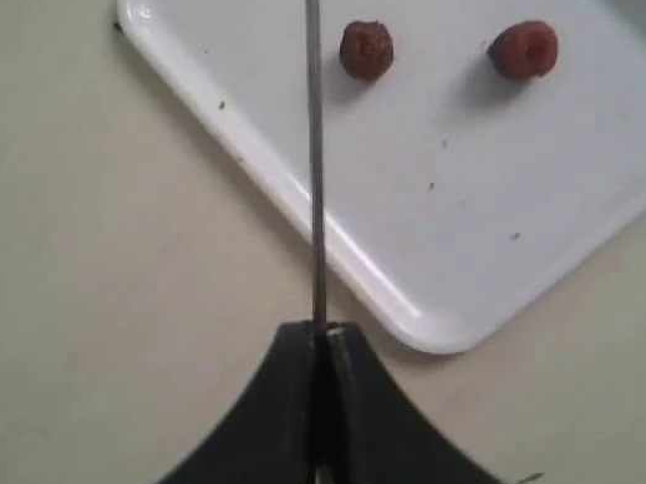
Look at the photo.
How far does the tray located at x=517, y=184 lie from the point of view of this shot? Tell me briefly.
The tray located at x=517, y=184 sits about 28.2 cm away.
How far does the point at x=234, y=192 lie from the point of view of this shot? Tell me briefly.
The point at x=234, y=192 sits about 31.5 cm away.
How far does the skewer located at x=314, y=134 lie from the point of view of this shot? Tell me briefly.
The skewer located at x=314, y=134 sits about 30.0 cm away.
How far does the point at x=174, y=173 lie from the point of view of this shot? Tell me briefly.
The point at x=174, y=173 sits about 32.2 cm away.
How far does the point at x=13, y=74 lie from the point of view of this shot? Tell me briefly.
The point at x=13, y=74 sits about 33.8 cm away.
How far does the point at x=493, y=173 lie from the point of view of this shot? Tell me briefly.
The point at x=493, y=173 sits about 28.3 cm away.
